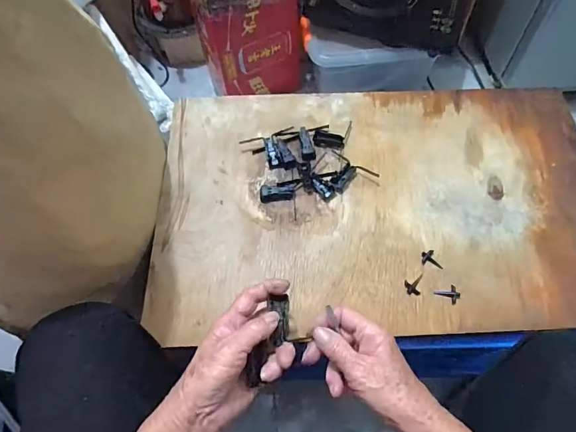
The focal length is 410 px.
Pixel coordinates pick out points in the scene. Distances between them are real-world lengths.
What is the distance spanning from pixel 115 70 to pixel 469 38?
970mm

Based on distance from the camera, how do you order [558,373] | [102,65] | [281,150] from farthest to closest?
[281,150]
[102,65]
[558,373]

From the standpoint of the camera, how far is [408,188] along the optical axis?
1.887 feet

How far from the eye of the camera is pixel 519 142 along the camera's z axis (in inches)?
23.92

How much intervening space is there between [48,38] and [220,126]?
0.315m

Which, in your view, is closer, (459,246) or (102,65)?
(102,65)

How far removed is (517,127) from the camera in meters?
0.621

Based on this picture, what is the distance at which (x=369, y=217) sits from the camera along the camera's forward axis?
1.836 ft

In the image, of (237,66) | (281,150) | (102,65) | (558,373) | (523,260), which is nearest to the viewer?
(558,373)

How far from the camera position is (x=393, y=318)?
0.493 meters

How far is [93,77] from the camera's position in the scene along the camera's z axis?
421 mm

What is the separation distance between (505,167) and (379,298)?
284mm

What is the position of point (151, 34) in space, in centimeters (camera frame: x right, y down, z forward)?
(-34.9, -46.8, 107.2)

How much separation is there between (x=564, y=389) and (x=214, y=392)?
321 millimetres

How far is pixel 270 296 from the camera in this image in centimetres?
40.5

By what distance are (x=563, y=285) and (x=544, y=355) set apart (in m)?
0.164

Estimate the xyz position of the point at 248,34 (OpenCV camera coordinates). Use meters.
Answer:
(-0.083, -0.382, 0.864)

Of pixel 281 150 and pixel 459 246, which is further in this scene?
pixel 281 150

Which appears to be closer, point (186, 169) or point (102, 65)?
point (102, 65)

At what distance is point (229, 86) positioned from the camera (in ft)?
3.082

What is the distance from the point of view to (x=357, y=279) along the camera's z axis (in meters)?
0.518

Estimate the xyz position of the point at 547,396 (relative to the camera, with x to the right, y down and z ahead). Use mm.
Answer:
(249, 173, 375)

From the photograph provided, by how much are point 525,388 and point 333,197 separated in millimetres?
322
